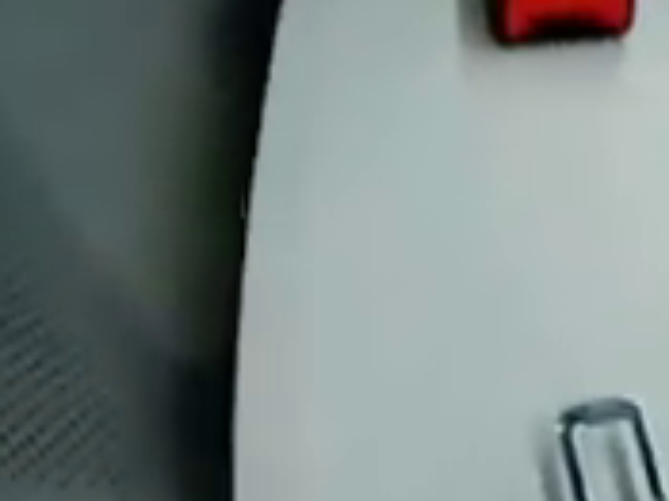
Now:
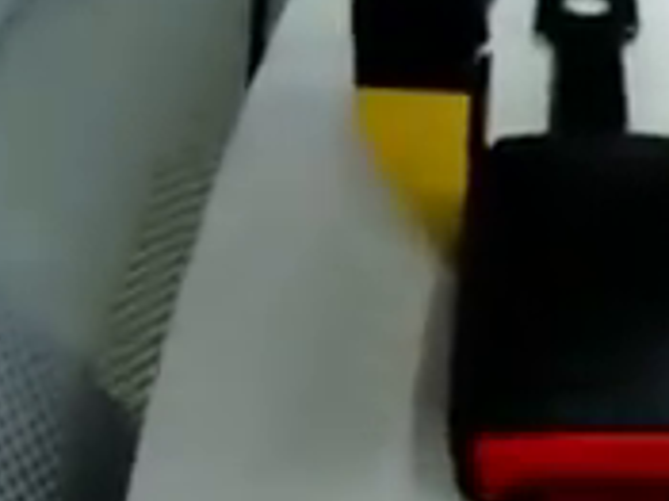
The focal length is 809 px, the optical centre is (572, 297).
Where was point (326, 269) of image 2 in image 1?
out of view
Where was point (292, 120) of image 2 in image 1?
out of view
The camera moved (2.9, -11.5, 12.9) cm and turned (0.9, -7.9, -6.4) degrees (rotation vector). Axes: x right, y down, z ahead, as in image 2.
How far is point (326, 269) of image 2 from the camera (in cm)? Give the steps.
Match in image 1: out of view, so can't triangulate
Depth ≈ 17.1 cm
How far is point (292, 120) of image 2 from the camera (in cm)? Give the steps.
Match in image 1: out of view, so can't triangulate
Depth ≈ 19.5 cm
